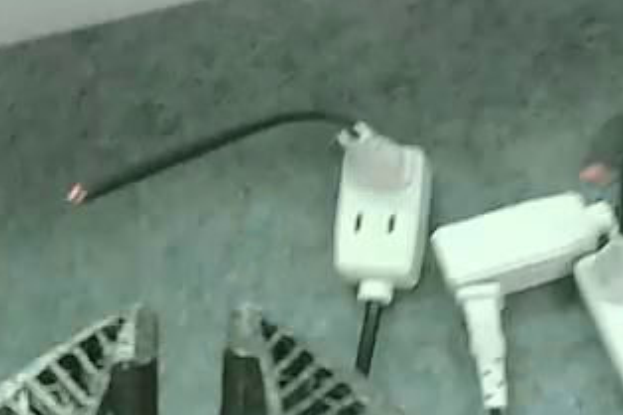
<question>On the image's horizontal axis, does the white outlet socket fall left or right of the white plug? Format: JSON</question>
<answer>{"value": "left"}</answer>
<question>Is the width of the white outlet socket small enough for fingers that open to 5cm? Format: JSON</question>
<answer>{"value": true}</answer>
